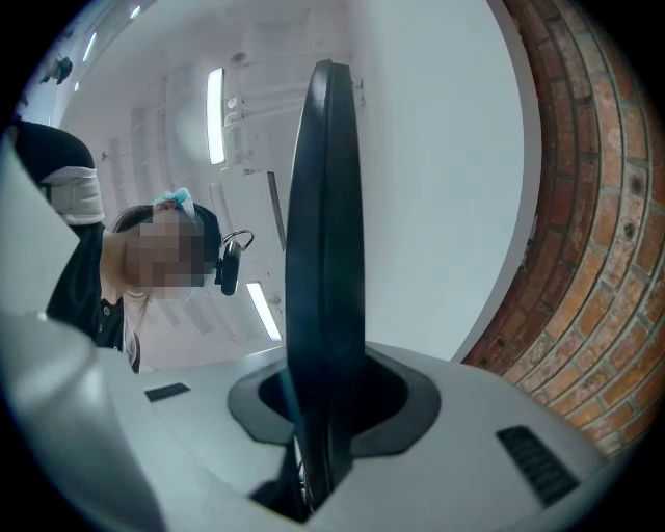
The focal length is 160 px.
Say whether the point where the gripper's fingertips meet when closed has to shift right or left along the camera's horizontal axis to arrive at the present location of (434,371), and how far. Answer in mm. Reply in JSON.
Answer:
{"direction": "right", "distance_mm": 53}

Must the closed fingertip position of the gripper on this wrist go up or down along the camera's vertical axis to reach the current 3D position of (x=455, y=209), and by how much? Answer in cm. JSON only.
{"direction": "up", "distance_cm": 19.8}

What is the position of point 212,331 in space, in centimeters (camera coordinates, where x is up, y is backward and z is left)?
(-160.3, -300.9, 298.2)

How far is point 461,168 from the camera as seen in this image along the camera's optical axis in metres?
0.280

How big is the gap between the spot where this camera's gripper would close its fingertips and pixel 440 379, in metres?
0.075

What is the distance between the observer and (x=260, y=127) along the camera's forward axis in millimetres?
1280

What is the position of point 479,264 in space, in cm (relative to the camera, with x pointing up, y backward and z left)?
(0.2, -31.5, -35.8)

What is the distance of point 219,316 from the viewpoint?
2.765 m

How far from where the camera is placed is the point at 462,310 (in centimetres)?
39.8

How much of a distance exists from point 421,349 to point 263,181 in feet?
5.822

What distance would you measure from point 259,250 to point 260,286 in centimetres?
54.1

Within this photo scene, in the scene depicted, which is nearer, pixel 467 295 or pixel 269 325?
pixel 467 295

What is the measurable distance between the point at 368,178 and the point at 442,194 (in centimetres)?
95.2

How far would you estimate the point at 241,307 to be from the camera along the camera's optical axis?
8.827ft

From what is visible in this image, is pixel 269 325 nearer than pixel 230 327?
Yes

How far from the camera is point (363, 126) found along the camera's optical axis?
1.092 m

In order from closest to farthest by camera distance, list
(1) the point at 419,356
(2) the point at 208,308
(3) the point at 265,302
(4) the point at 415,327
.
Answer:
(1) the point at 419,356
(4) the point at 415,327
(3) the point at 265,302
(2) the point at 208,308

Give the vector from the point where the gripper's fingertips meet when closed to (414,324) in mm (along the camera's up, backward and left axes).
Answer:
(-250, -615, -396)

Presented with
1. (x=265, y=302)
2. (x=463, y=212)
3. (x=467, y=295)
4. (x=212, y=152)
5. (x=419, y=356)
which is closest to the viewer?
(x=419, y=356)

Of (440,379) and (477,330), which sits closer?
(440,379)

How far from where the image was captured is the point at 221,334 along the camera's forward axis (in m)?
3.076

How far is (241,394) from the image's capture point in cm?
4.5

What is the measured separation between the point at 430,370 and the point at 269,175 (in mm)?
1706

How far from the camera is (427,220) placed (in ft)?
1.590

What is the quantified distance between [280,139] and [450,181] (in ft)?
6.033

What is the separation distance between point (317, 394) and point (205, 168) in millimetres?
2216

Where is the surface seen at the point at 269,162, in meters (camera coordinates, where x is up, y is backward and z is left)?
(1.166, -1.520, 0.768)
